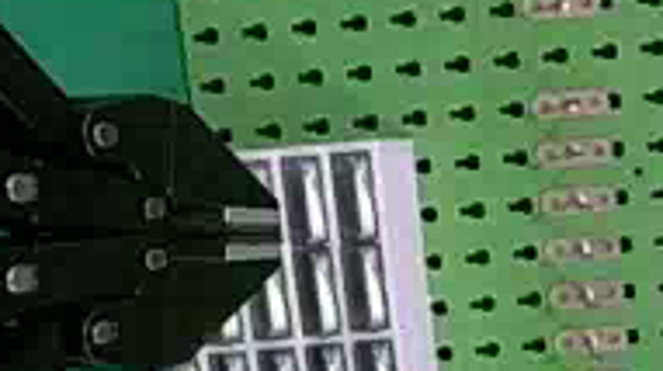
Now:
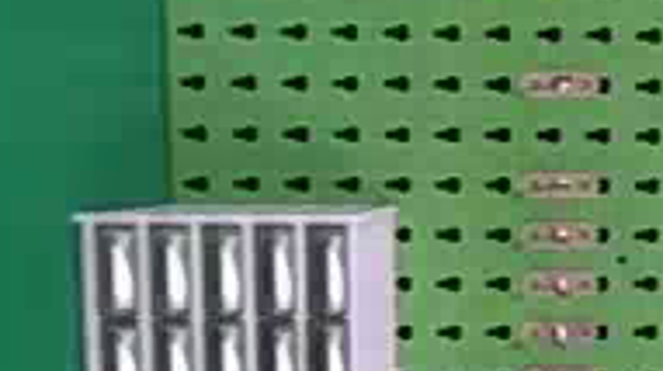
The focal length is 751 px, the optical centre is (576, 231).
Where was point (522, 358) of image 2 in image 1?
[550, 276]
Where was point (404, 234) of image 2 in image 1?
[424, 165]
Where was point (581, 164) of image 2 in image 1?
[590, 82]
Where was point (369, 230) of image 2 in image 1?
[391, 154]
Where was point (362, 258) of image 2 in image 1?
[387, 179]
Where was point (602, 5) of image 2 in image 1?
out of view
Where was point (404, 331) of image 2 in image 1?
[434, 260]
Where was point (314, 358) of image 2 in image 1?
[351, 282]
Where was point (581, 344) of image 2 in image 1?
[606, 258]
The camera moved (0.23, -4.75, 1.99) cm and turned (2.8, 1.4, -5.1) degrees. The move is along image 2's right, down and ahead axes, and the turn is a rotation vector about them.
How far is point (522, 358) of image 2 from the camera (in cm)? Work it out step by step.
Same point in image 1: (550, 276)
Lens distortion: small
Corrected for the turn = (550, 276) rotated by (-2.8, -1.4, 5.1) degrees = (526, 310)
Disparity in y = 310 − 358 = -48 px
Pixels from centre = 310 − 231 = 79 px
Depth = (focal length × move down − pixels from centre × move ahead) ÷ disparity = (751 × (-4.75) − 79 × 1.99) ÷ (-48) = (-3567.25 − 157.21) ÷ (-48) = -3724.46 ÷ (-48) = 77.6 cm
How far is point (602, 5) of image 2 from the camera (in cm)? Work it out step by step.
Same point in image 1: out of view, so can't triangulate
Estimated depth ≈ 74.0 cm
